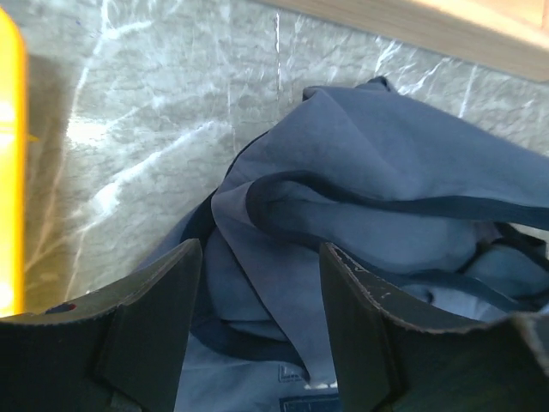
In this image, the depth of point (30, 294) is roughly nineteen centimetres.
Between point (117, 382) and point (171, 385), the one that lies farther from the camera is point (171, 385).
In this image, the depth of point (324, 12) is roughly twenty-four centimetres.
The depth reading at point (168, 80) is twenty-one centimetres.
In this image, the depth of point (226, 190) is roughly twenty centimetres.
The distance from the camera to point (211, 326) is twenty-one centimetres.
